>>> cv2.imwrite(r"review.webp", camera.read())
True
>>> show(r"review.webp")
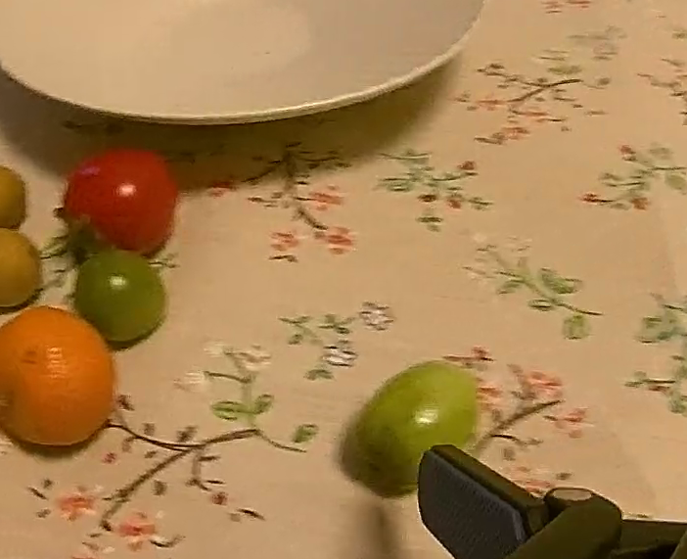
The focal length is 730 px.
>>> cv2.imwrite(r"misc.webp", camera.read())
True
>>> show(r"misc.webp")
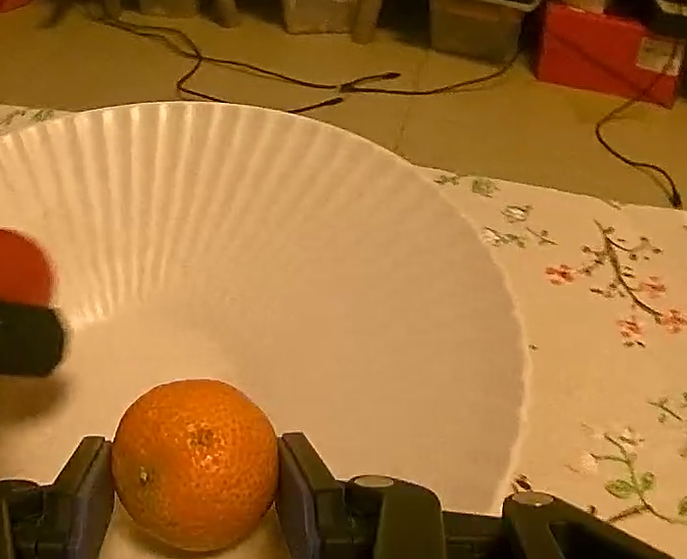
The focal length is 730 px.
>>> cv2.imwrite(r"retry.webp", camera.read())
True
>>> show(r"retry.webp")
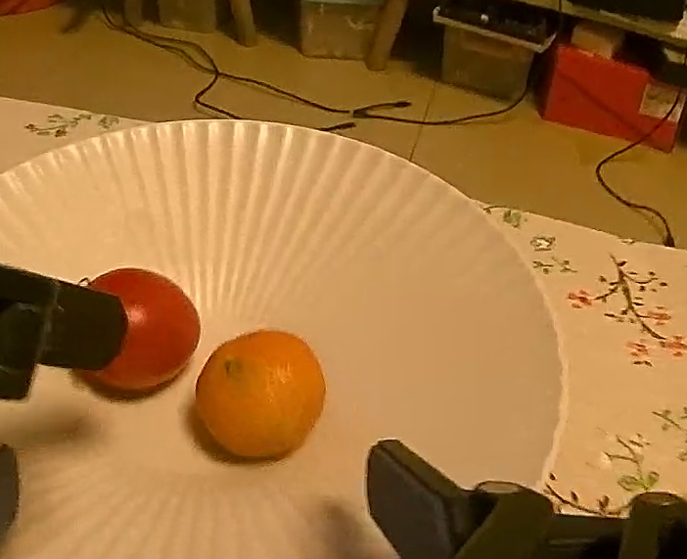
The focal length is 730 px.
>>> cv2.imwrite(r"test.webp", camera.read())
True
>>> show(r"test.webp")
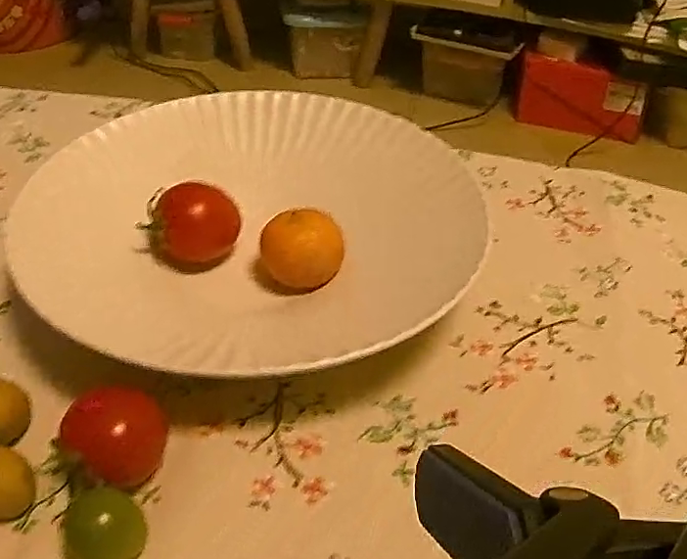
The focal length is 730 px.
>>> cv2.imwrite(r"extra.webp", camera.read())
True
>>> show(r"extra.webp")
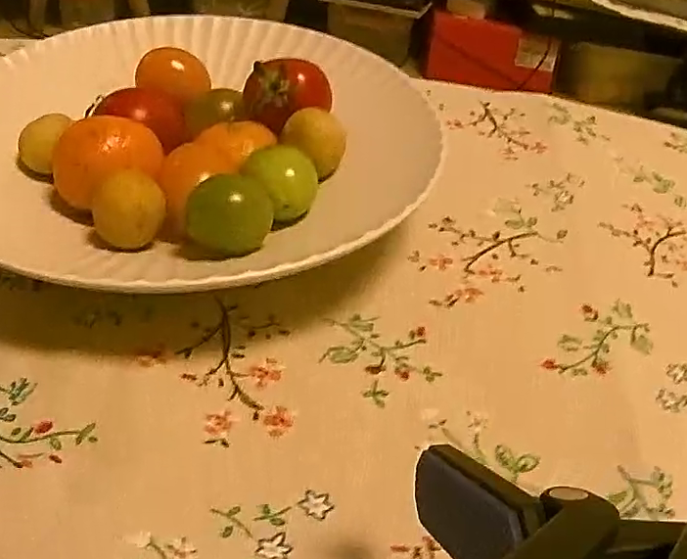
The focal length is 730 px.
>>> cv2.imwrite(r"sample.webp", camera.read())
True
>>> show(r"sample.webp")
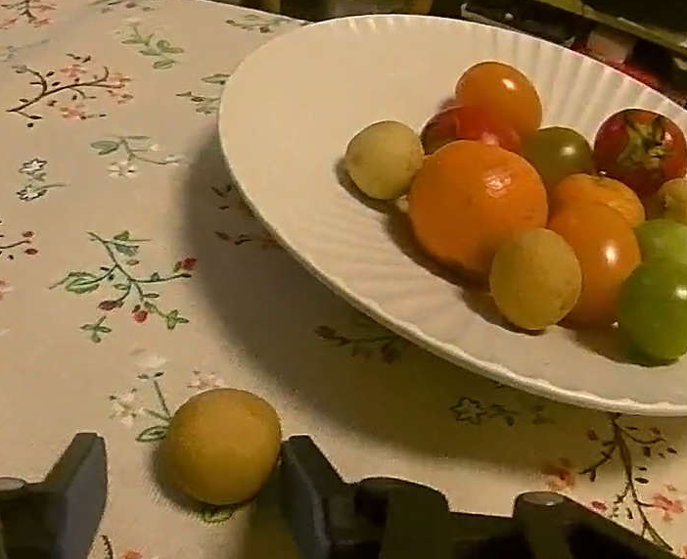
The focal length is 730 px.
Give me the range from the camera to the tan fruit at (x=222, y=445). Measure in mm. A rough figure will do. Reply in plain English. The estimated depth of the tan fruit at (x=222, y=445) from the camera is 151 mm.
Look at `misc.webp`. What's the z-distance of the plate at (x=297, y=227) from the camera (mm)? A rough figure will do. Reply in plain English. Looking through the camera, the plate at (x=297, y=227) is about 232 mm away.
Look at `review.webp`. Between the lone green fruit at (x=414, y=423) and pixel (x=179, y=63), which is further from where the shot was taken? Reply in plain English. From the camera's viewpoint, the farther of pixel (x=179, y=63) and the lone green fruit at (x=414, y=423) is pixel (x=179, y=63).
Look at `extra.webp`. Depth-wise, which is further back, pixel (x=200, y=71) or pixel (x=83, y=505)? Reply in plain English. As for pixel (x=200, y=71) and pixel (x=83, y=505), the farther away is pixel (x=200, y=71).
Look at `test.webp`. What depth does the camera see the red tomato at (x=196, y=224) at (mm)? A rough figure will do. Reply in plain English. The distance between the camera and the red tomato at (x=196, y=224) comes out to 318 mm.
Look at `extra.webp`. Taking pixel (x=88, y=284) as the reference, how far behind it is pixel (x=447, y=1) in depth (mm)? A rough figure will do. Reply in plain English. Pixel (x=447, y=1) sits deeper in the scene than pixel (x=88, y=284), by 967 mm.
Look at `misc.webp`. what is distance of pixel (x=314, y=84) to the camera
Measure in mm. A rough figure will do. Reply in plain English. The distance between the camera and pixel (x=314, y=84) comes out to 1035 mm.
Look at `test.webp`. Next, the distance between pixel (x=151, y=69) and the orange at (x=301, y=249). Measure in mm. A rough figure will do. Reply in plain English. The 3D distance between pixel (x=151, y=69) and the orange at (x=301, y=249) comes to 1134 mm.
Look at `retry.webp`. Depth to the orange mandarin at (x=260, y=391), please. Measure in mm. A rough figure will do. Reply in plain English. The scene depth at the orange mandarin at (x=260, y=391) is 204 mm.
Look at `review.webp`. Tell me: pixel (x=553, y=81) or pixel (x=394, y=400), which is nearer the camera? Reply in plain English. The nearer to the camera, of pixel (x=553, y=81) and pixel (x=394, y=400), is pixel (x=394, y=400).
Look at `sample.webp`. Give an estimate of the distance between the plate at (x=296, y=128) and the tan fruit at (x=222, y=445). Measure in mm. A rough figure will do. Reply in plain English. The distance separating the plate at (x=296, y=128) and the tan fruit at (x=222, y=445) is roughly 122 mm.
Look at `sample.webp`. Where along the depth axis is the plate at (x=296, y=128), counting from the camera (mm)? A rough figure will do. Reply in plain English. The z-distance from the camera to the plate at (x=296, y=128) is 238 mm.
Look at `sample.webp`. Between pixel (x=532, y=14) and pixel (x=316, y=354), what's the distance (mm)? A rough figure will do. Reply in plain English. In the real scene, pixel (x=532, y=14) and pixel (x=316, y=354) are separated by 1070 mm, point to point.
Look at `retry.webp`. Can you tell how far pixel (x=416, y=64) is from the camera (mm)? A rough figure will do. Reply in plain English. The z-distance from the camera to pixel (x=416, y=64) is 1196 mm.
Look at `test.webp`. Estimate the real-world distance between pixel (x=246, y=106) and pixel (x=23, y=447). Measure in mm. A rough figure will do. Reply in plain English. The distance separating pixel (x=246, y=106) and pixel (x=23, y=447) is roughly 222 mm.
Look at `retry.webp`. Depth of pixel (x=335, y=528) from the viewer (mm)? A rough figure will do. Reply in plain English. Along the camera's viewing axis, pixel (x=335, y=528) is 188 mm out.
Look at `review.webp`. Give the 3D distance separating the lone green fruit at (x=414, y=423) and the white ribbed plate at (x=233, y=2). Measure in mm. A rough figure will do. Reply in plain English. The vector from the lone green fruit at (x=414, y=423) to the white ribbed plate at (x=233, y=2) has a length of 238 mm.
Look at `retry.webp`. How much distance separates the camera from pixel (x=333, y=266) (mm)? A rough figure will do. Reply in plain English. Looking through the camera, pixel (x=333, y=266) is about 265 mm away.
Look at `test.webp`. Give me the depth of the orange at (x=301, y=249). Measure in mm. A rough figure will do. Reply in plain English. Relative to the camera, the orange at (x=301, y=249) sits at a depth of 311 mm.
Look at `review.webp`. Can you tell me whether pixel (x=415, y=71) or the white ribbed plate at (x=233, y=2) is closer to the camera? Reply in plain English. Comparing pixel (x=415, y=71) with the white ribbed plate at (x=233, y=2), the nearer to the camera is pixel (x=415, y=71).
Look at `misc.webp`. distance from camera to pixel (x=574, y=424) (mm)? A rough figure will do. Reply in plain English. Judging by eye, pixel (x=574, y=424) is 210 mm from the camera.
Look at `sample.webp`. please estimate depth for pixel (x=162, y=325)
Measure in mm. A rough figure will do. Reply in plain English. Measured from the camera, pixel (x=162, y=325) is 199 mm away.
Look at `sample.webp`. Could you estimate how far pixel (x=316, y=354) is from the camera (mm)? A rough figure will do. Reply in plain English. Along the camera's viewing axis, pixel (x=316, y=354) is 200 mm out.
